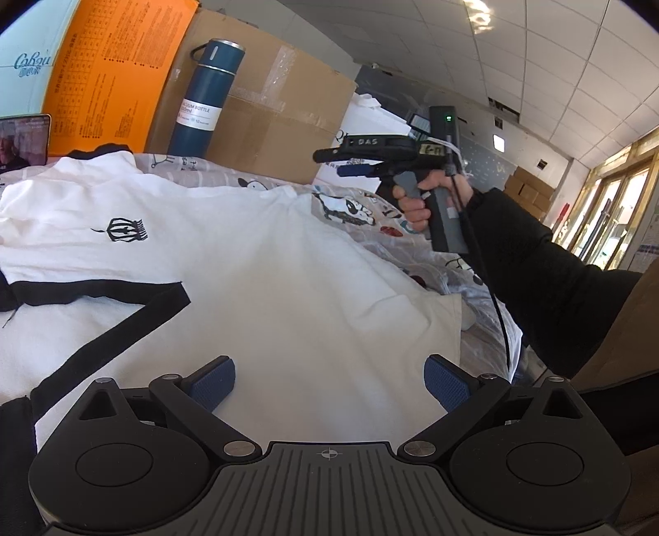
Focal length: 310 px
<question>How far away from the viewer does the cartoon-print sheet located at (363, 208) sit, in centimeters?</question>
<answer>It's about 62 cm away.</answer>
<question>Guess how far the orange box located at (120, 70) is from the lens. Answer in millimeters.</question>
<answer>Around 286 mm.</answer>
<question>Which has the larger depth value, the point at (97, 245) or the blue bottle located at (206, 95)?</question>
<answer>The blue bottle located at (206, 95) is the more distant one.</answer>
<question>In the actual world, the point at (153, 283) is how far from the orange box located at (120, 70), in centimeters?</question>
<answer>Close to 39 cm.</answer>
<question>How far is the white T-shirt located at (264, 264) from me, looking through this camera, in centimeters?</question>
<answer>I'd say 25 cm.</answer>
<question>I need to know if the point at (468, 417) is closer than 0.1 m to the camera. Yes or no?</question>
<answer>yes</answer>
